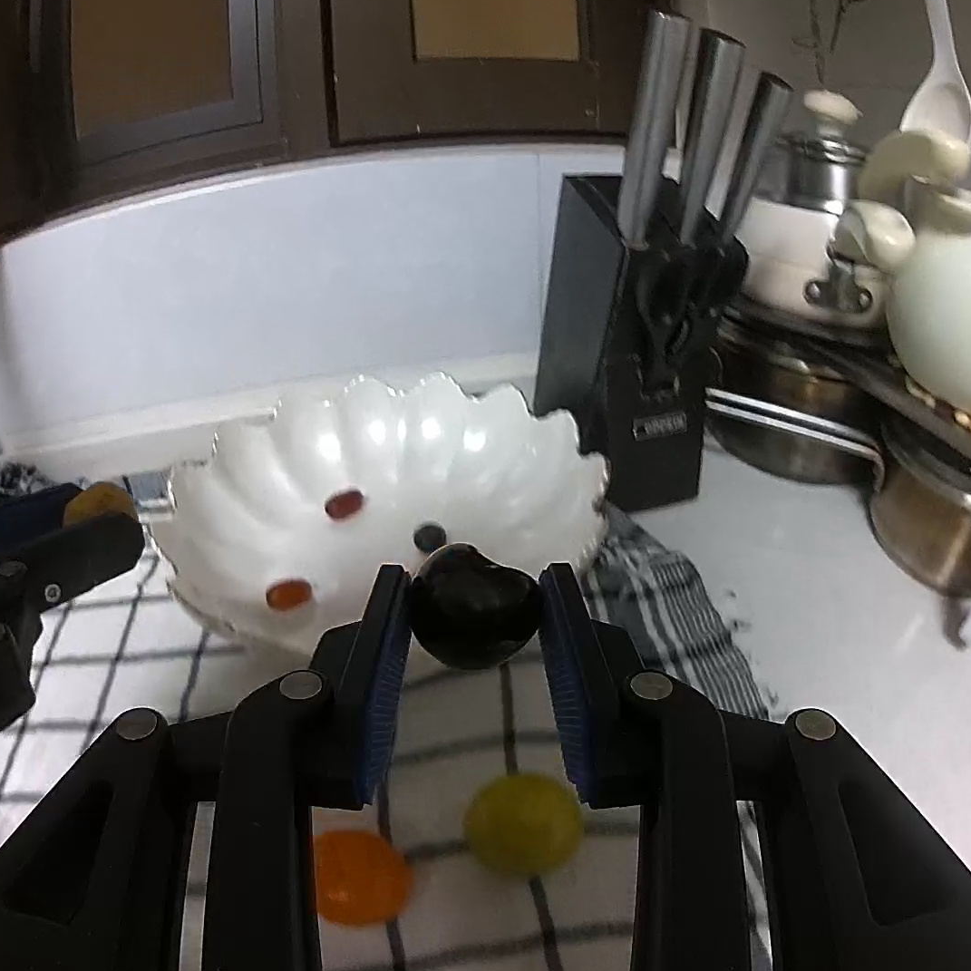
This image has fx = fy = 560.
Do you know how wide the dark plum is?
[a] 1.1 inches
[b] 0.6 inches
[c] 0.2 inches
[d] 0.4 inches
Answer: a
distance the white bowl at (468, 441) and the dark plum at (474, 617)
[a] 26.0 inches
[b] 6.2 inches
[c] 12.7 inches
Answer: c
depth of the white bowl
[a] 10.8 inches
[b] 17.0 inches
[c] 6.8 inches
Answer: b
